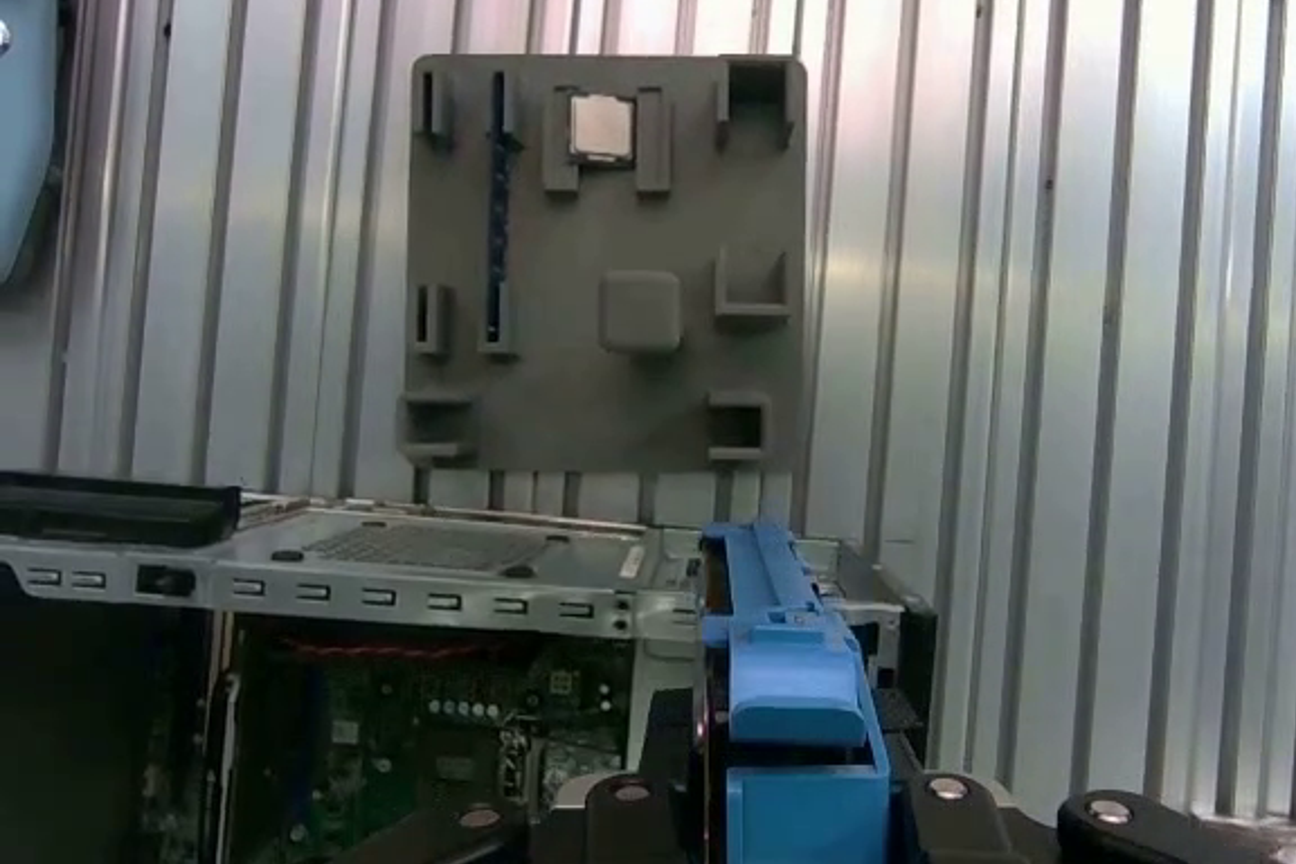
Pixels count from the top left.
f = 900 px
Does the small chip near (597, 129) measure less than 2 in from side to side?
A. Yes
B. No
A. Yes
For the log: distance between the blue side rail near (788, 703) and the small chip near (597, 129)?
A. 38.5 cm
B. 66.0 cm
A. 38.5 cm
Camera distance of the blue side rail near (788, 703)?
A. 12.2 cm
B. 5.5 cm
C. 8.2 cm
A. 12.2 cm
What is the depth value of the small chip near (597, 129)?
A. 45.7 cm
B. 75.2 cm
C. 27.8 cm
A. 45.7 cm
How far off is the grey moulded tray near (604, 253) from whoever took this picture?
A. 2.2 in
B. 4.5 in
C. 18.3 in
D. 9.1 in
C. 18.3 in
